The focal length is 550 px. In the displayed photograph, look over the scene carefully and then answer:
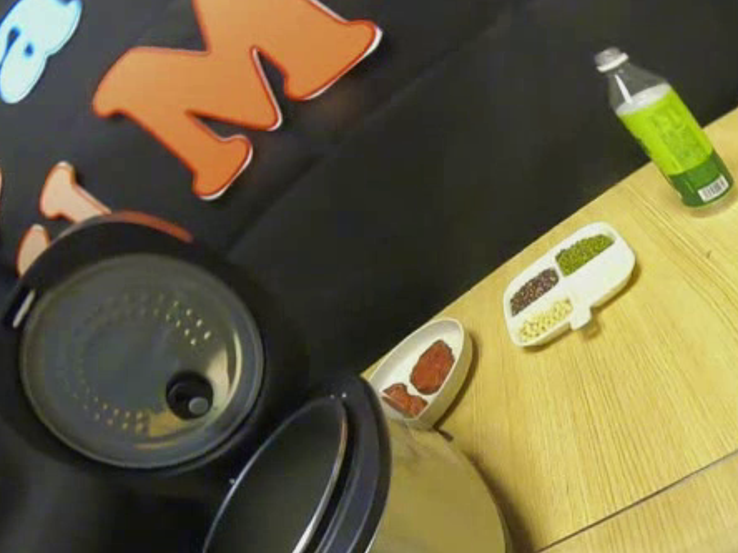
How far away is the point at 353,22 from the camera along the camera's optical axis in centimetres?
62.3

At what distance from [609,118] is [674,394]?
48.9cm

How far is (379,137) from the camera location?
2.282 ft

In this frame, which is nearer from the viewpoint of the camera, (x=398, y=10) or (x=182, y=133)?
(x=398, y=10)

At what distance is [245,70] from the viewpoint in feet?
2.176

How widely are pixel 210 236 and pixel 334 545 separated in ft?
2.181

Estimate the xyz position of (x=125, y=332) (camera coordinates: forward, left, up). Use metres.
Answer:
(0.376, 0.189, -0.038)

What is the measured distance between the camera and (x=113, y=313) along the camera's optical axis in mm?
365

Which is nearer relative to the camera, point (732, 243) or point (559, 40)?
point (732, 243)

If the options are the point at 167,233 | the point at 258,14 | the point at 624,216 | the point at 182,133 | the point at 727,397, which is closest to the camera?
the point at 727,397

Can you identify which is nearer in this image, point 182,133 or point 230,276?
point 230,276

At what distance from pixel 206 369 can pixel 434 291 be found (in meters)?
0.465

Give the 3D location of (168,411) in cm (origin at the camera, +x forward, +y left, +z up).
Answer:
(40.3, 17.0, -11.3)

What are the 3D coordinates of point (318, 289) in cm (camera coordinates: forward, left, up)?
(83.1, 8.0, -2.2)

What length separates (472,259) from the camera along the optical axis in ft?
2.518

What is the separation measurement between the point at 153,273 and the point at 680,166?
17.35 inches

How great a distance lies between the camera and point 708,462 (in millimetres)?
235

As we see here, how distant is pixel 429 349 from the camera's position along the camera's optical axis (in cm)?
63.6

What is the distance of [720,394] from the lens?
265 millimetres

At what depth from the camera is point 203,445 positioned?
40.8 centimetres

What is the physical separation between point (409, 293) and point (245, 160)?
0.337 m

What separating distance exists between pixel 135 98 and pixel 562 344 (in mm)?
694

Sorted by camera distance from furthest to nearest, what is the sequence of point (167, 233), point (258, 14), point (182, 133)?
point (182, 133) > point (258, 14) > point (167, 233)
